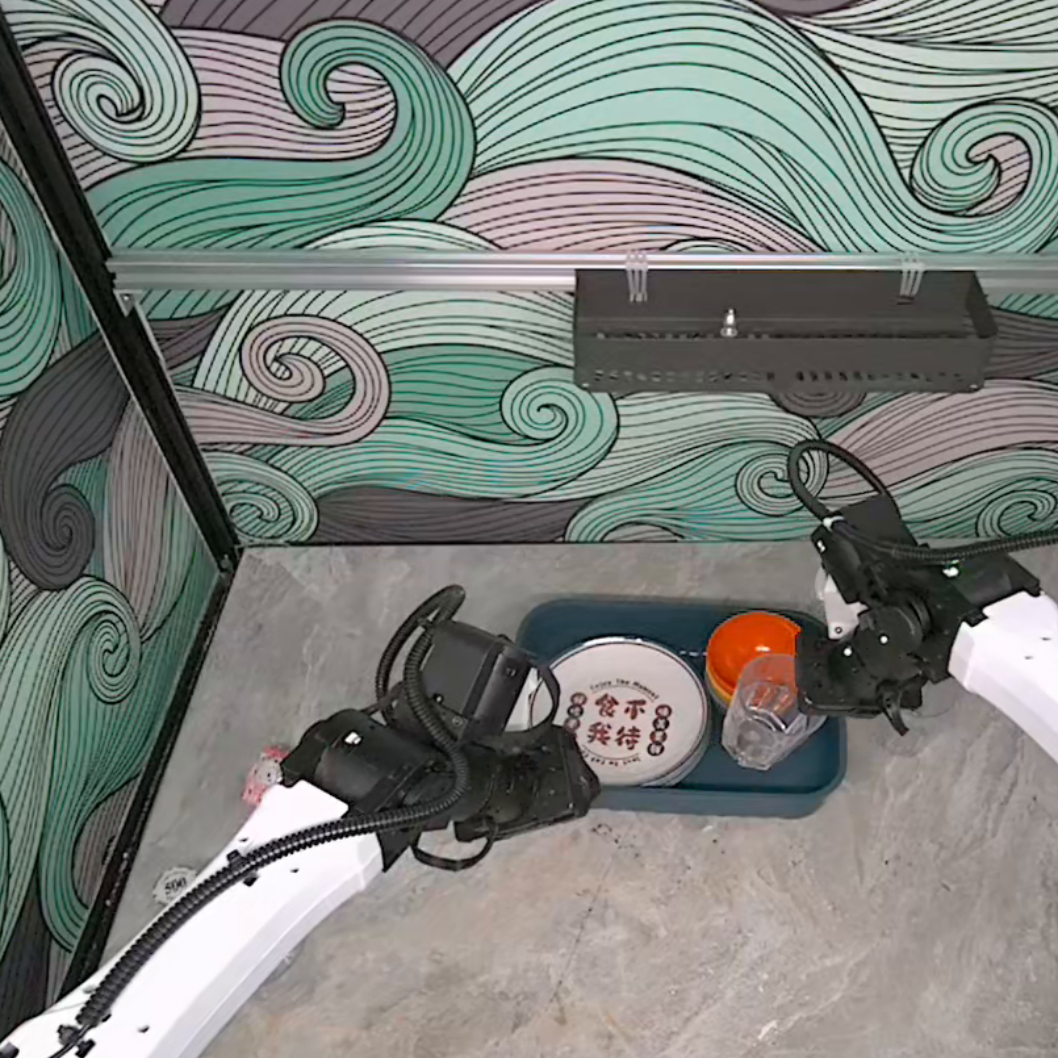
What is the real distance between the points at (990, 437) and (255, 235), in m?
0.861
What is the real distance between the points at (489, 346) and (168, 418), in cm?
38.3
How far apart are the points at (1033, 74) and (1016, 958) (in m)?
0.812
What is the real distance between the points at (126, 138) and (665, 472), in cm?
65.6
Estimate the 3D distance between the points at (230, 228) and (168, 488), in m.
0.343
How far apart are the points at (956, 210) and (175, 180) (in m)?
0.767
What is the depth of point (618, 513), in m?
1.250
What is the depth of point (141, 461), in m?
1.092
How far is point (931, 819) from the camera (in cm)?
99.7
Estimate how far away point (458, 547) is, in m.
1.279
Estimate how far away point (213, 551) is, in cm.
125.3
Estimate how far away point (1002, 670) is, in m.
0.573
